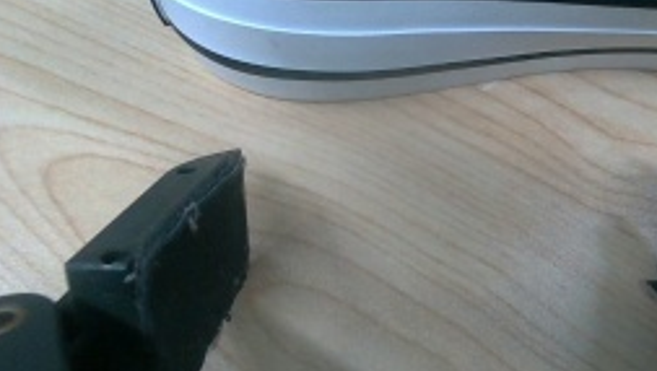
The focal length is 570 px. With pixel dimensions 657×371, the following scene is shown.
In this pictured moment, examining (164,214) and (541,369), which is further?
(541,369)

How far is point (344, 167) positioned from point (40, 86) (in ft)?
0.233

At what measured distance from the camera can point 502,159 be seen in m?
0.110

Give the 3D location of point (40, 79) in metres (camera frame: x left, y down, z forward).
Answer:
(0.063, -0.024, 0.133)

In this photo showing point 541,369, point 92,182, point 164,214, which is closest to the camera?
point 164,214

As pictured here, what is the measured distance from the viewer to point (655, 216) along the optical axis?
10.1 cm

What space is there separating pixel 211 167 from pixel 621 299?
2.91 inches

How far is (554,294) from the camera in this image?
0.321ft

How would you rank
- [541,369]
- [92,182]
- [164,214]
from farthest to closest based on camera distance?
[92,182], [541,369], [164,214]

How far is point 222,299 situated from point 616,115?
8.6cm

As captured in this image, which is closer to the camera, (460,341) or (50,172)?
(460,341)

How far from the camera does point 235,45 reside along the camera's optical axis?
0.356ft

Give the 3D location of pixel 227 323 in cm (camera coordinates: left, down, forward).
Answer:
(1.7, 2.4, 10.3)

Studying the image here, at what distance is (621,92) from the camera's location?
11.4 centimetres

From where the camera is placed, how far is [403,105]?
4.67 inches

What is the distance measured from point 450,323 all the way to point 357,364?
1.8 cm

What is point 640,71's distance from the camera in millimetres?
116

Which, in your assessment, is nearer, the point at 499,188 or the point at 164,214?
the point at 164,214

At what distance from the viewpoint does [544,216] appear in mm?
104

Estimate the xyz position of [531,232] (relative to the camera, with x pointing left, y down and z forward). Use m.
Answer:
(-0.038, 0.009, 0.103)

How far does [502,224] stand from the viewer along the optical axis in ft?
0.343
